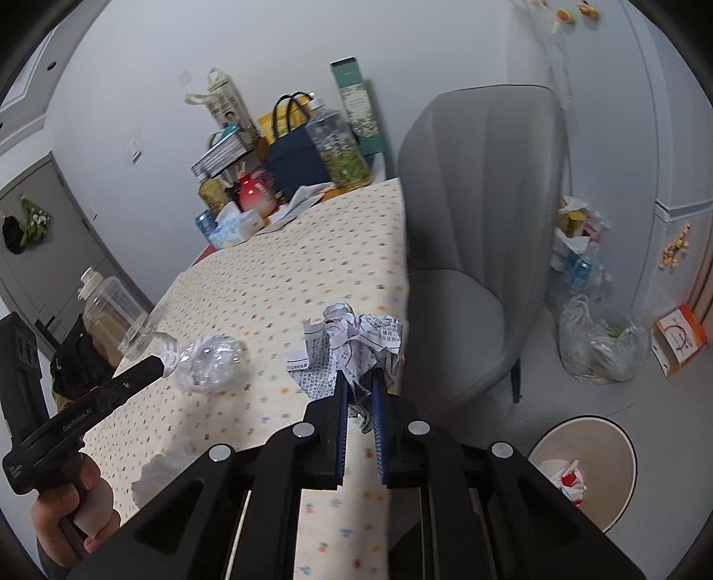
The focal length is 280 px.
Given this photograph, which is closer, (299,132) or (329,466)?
(329,466)

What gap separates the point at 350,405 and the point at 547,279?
0.40m

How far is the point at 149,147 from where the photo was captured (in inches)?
33.44

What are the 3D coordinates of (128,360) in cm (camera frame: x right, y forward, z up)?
(-55.6, 48.5, -13.2)

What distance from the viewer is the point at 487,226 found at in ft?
1.75

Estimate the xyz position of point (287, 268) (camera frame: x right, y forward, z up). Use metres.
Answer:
(-0.109, 0.417, 0.058)

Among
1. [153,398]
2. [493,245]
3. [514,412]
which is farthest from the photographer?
[514,412]

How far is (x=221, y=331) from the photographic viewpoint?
1.205 feet

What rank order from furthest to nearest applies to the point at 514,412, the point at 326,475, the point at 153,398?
the point at 514,412
the point at 153,398
the point at 326,475

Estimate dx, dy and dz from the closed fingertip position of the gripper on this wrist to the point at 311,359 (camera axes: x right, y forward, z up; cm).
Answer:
(-2.6, 1.7, 0.7)

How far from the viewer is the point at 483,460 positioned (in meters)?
0.07

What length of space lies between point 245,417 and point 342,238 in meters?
0.29

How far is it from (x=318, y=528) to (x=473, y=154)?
2.120 feet

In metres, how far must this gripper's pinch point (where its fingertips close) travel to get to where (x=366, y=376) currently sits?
0.01

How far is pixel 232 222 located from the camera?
1.989 ft

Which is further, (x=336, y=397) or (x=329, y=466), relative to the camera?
(x=336, y=397)

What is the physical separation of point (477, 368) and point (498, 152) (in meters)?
0.42

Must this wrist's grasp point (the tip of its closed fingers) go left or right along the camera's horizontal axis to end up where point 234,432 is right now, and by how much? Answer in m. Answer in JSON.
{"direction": "left", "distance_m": 0.119}

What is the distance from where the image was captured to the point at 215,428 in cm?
23.6

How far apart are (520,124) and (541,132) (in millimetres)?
67

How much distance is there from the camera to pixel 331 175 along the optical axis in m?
0.57

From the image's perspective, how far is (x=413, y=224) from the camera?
0.71 m

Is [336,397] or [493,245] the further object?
[493,245]

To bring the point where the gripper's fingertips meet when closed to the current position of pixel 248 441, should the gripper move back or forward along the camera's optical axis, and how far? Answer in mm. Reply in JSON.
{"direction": "forward", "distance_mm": 82}

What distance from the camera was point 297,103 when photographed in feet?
1.85

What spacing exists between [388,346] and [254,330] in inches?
9.84

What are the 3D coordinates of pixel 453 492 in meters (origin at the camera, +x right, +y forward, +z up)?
(0.023, 0.051, -0.044)
